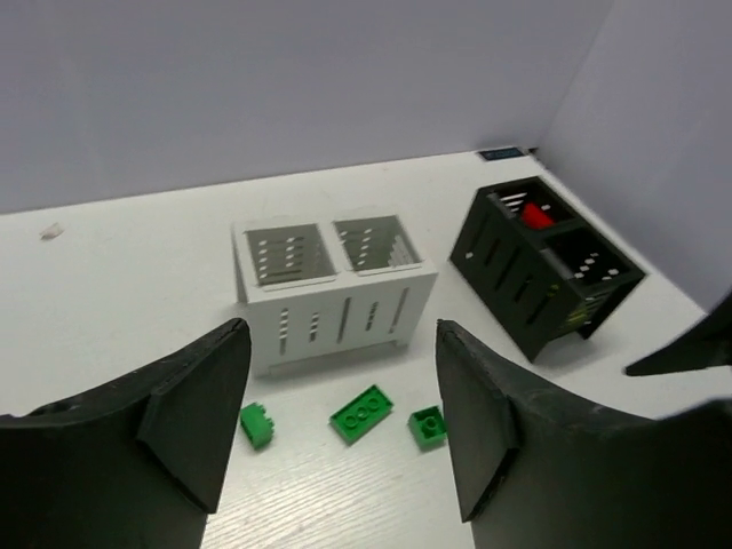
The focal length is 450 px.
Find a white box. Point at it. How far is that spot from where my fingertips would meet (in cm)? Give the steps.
Where the fingertips would meet: pixel (341, 329), depth ≈ 14.9 cm
White box: pixel (344, 283), depth ≈ 42.1 cm
Forward = object depth - fingertip depth = 42.1 - 14.9 = 27.2 cm
Right of the fingertips ≈ -0.6 cm
Down from the fingertips ≈ -1.3 cm
Straight-line distance = √(forward² + right² + down²) = √(27.2² + (-0.6)² + (-1.3)²) = 27.2 cm
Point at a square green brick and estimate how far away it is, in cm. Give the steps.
Location: (428, 428)
Edges: (421, 410), (436, 445)
Size in the image = √((436 - 421)² + (445 - 410)²) = 38 px
Physical size ≈ 3.7 cm
Distance = focal length · physical size / size in the image = 450 · 3.7 / 38 = 43.8 cm
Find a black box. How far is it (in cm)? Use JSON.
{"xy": [550, 277], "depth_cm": 48.8}
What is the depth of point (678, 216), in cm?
71.5
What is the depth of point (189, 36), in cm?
52.4
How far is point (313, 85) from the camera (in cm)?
63.5
